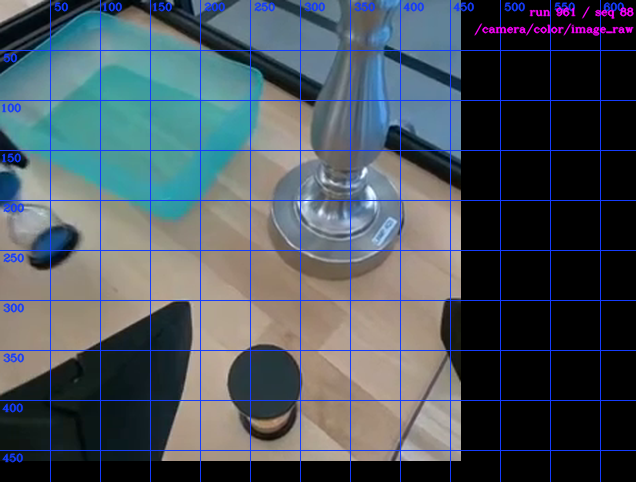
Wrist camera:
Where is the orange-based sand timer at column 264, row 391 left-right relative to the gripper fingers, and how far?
Left: 21 mm.
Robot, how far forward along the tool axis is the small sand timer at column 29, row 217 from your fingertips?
About 238 mm.
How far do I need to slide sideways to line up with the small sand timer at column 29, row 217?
Left: 209 mm.
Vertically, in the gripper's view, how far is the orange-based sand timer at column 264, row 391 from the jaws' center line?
Down: 126 mm.
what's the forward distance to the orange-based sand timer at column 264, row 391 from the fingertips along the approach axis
About 131 mm.
